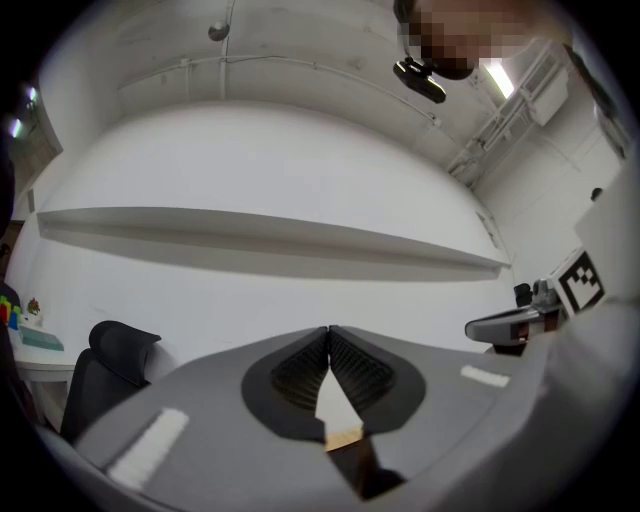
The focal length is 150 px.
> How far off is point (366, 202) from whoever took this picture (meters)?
around 0.646 meters
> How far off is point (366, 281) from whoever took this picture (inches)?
around 25.9 inches
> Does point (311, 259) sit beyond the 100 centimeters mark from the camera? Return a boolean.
false
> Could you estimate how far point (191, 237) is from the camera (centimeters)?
around 50.7 centimeters
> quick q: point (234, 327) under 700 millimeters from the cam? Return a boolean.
true
